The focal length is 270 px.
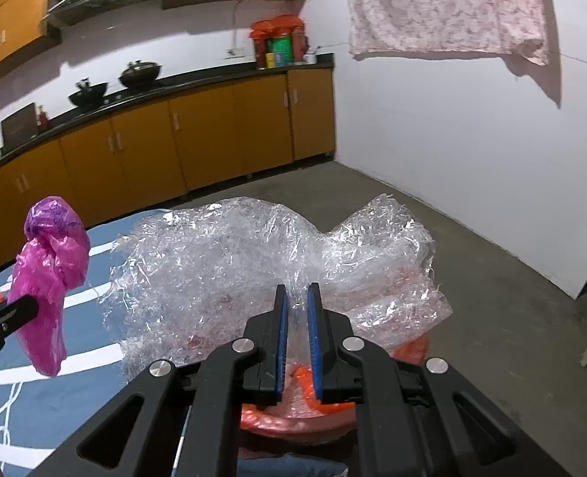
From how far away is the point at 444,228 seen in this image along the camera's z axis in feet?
3.970

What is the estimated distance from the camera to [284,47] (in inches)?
67.52

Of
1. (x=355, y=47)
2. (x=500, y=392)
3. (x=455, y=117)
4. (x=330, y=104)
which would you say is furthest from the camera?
(x=330, y=104)

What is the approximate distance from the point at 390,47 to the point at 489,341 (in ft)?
4.803

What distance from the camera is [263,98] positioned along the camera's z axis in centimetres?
159.0

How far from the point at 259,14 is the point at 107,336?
8.029 feet

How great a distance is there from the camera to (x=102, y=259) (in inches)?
15.49

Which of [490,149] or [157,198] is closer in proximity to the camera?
[490,149]

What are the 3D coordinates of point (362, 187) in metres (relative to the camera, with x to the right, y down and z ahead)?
(0.437, -0.322, 1.664)

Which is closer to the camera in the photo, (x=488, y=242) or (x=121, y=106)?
(x=488, y=242)

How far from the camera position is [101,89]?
1.242 meters

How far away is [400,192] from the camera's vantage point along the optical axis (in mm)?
1566

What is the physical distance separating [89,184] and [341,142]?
1.809 meters

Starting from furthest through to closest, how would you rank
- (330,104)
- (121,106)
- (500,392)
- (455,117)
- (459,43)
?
(330,104) > (121,106) > (455,117) > (459,43) > (500,392)

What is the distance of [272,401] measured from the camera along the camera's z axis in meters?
0.065

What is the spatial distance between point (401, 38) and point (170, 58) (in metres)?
1.661

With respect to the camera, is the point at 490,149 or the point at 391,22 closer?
the point at 490,149

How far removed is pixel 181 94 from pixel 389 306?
1676 mm

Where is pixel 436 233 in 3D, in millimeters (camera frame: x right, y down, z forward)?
(697, -19, 1190)

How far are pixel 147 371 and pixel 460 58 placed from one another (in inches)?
54.36

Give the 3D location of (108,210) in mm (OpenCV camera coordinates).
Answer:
(-1206, -163, 1460)

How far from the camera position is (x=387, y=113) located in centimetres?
141.4

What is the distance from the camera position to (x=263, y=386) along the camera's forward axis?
0.065 metres
